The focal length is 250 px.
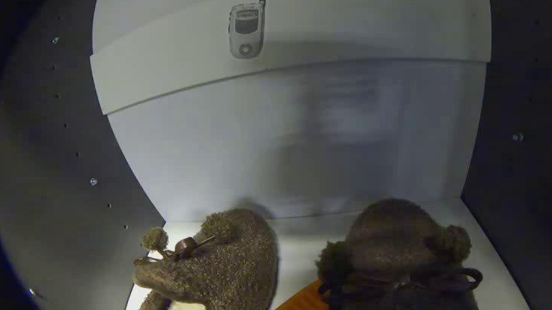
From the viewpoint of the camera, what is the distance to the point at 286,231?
0.235 meters

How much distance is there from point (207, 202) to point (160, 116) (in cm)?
11.3

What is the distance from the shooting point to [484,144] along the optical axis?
149 millimetres

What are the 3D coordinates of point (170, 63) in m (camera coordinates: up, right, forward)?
(0.080, -0.087, 0.169)

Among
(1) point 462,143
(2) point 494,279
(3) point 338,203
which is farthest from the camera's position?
(3) point 338,203

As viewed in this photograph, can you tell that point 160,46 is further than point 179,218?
No

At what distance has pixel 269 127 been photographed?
191mm

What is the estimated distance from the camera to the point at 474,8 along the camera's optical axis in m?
0.102

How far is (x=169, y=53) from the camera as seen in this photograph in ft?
0.539

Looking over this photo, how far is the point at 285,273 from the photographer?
19.1 cm

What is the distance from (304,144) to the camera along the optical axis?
19.5cm

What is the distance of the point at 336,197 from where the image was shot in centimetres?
22.4

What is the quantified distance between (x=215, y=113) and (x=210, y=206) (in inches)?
4.80

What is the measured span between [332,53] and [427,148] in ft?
0.387

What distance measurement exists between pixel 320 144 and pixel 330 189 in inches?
2.16

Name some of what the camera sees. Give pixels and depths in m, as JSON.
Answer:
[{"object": "small flip phone", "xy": [247, 29], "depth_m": 0.148}, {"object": "white shoe cabinet", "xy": [306, 136], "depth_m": 0.191}, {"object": "white shelf", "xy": [351, 26], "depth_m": 0.136}]

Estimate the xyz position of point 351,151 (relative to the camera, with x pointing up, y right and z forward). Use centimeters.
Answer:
(0.3, 6.0, 19.2)

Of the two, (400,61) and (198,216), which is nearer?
(400,61)
